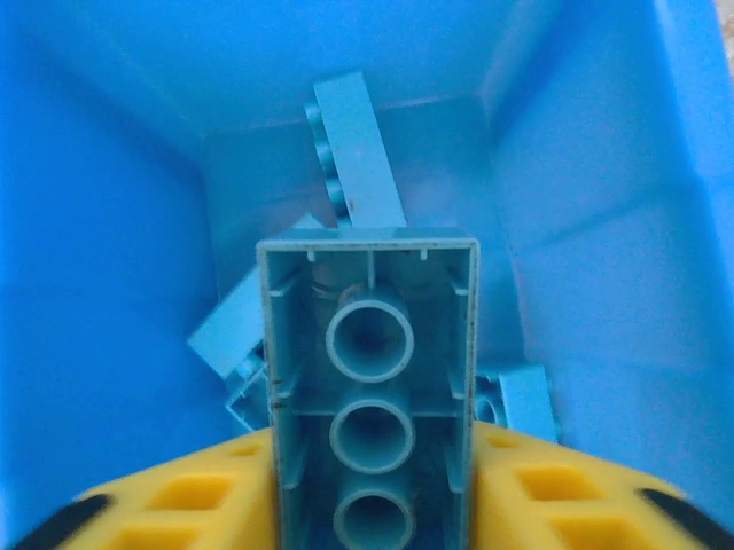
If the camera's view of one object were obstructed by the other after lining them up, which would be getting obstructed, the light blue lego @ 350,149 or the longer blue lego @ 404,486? The light blue lego
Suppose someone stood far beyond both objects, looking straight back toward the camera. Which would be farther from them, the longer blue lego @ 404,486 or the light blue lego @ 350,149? The longer blue lego
